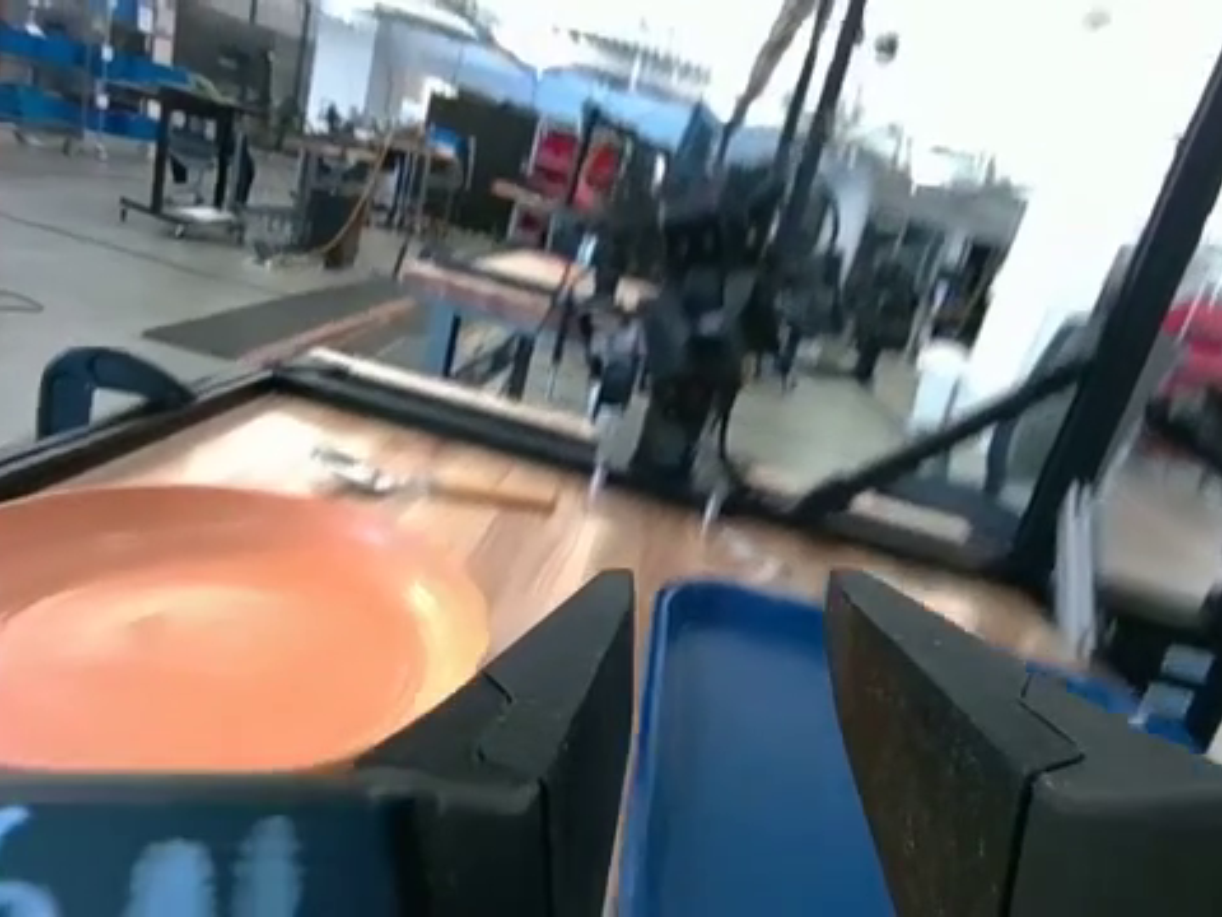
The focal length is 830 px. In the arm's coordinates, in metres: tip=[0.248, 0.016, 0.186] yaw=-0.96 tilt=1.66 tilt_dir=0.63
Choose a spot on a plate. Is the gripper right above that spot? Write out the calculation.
Plate: pixel (148, 625)
Where the gripper would land: below the picture
Error right in the picture: about -0.217 m
Error up in the picture: about 0.263 m
Picture right, in the arm's axes = (cos(yaw), sin(yaw)) = (cos(-0.96), sin(-0.96)) = (0.574, -0.819)
Picture up, in the arm's axes = (-sin(yaw), cos(yaw)) = (0.819, 0.574)
Move = error right * picture right + error up * picture up = -0.217 * (0.574, -0.819) + 0.263 * (0.819, 0.574) = (0.091, 0.329) m
New position = tip + move = (0.248, 0.016) + (0.091, 0.329) = (0.339, 0.345) m
Distance to move = sqrt(0.091^2 + 0.329^2) = 0.341 m
Lined up (within 0.02 m)? 0.341 >= 0.02, so no
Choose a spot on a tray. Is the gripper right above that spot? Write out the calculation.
Tray: pixel (739, 767)
Where the gripper would land: below the picture
Error right in the picture: about 0.082 m
Error up in the picture: about 0.266 m
Picture right, in the arm's axes = (cos(yaw), sin(yaw)) = (cos(-0.96), sin(-0.96)) = (0.574, -0.819)
Picture up, in the arm's axes = (-sin(yaw), cos(yaw)) = (0.819, 0.574)
Move = error right * picture right + error up * picture up = 0.082 * (0.574, -0.819) + 0.266 * (0.819, 0.574) = (0.265, 0.086) m
New position = tip + move = (0.248, 0.016) + (0.265, 0.086) = (0.513, 0.102) m
Distance to move = sqrt(0.265^2 + 0.086^2) = 0.279 m
Lined up (within 0.02 m)? 0.279 >= 0.02, so no
